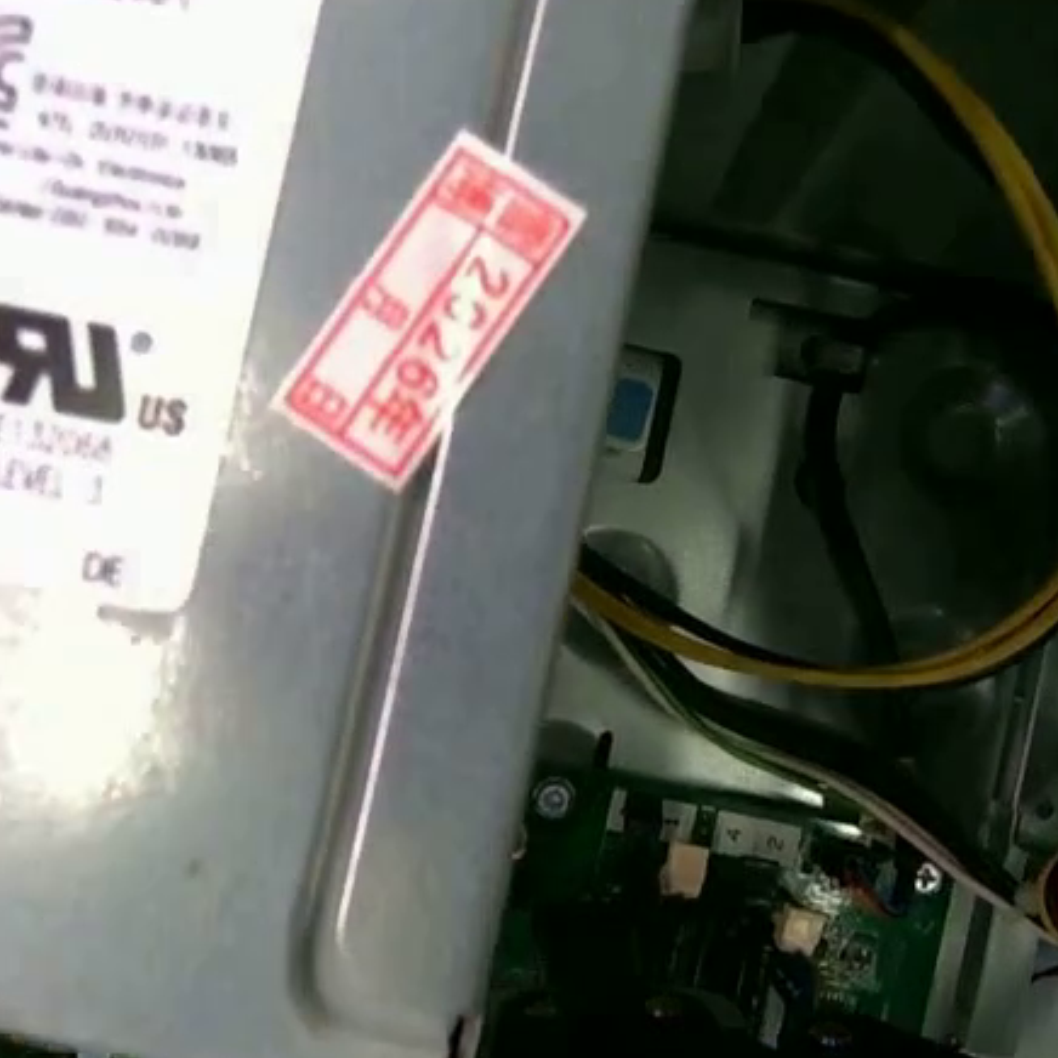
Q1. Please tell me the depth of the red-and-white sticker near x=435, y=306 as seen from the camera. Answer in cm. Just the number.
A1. 4

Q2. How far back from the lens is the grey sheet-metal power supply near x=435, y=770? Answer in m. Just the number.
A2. 0.04

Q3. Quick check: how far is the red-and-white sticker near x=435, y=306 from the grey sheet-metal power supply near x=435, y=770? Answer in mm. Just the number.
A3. 20

